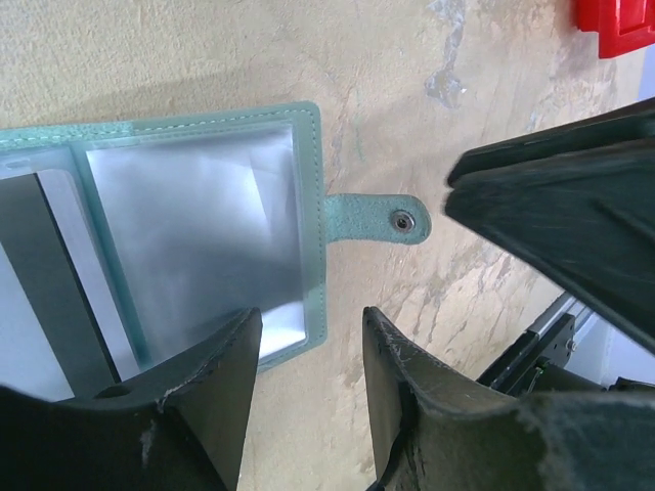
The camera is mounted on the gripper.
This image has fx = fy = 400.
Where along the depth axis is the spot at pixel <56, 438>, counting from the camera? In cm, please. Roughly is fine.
Approximately 4 centimetres.

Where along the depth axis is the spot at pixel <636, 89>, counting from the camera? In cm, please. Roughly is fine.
Approximately 42 centimetres.

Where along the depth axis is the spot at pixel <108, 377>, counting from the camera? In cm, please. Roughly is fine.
Approximately 12 centimetres.

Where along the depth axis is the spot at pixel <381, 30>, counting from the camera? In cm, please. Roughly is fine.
Approximately 18 centimetres.

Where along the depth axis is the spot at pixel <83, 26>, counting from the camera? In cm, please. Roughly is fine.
Approximately 11 centimetres.

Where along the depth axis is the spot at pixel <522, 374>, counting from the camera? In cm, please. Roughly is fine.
Approximately 38 centimetres.

